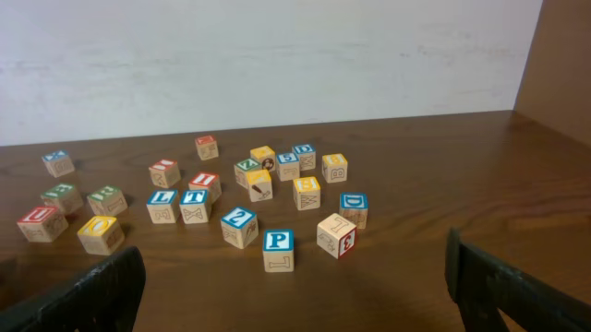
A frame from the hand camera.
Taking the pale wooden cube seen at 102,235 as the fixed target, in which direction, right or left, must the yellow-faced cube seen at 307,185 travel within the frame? left
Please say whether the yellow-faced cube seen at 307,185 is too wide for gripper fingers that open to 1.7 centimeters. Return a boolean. true
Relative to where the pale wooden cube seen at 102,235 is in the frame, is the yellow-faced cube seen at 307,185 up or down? up
